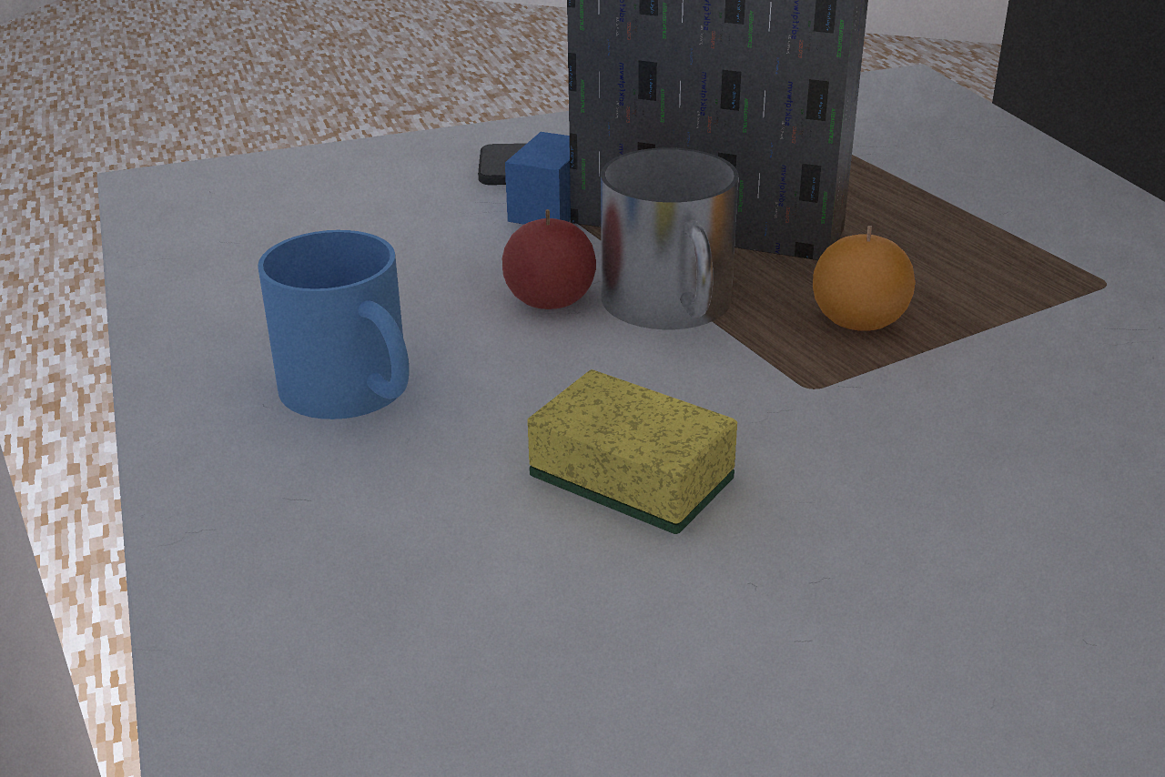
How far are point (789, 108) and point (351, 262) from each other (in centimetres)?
31.7

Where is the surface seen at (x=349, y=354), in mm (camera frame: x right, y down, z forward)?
(-134, -20, 754)

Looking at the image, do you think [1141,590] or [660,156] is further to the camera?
[660,156]

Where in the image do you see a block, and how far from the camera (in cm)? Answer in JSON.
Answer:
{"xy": [539, 179], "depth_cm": 97.2}

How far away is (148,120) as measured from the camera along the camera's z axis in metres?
3.553

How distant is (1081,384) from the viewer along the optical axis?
798 millimetres

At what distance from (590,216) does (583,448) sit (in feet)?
1.122

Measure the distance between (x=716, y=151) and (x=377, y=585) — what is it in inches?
16.98

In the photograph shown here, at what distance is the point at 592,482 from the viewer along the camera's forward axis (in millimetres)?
696

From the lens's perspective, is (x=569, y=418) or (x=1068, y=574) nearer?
(x=1068, y=574)

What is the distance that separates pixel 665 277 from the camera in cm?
83.9

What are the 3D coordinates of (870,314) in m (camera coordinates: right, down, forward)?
(0.182, -0.047, 0.825)

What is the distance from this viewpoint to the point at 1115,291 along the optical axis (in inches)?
35.35

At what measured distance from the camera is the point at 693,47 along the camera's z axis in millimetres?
893

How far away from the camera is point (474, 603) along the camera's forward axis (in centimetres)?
63.6

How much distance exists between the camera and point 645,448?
26.71 inches

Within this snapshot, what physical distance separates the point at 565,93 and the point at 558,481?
311.6 cm

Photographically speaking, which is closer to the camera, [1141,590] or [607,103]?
[1141,590]
